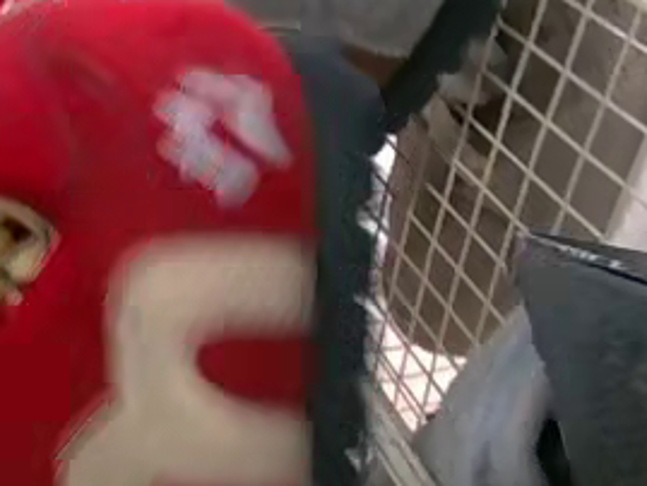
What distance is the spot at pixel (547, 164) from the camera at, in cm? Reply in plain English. From the lens, the spot at pixel (547, 164) is about 24.4 centimeters away.
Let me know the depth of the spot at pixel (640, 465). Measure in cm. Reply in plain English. The z-distance from the camera to the spot at pixel (640, 465) is 8.5 centimeters.
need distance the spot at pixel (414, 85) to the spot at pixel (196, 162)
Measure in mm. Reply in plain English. From the spot at pixel (414, 85) to the spot at pixel (196, 162) it is 109 millimeters.
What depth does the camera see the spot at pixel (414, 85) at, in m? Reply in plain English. From the viewpoint of this photo, the spot at pixel (414, 85) is 0.197 meters away.
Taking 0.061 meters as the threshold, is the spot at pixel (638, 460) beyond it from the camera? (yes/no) yes
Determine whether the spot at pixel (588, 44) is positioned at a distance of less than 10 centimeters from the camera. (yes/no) no
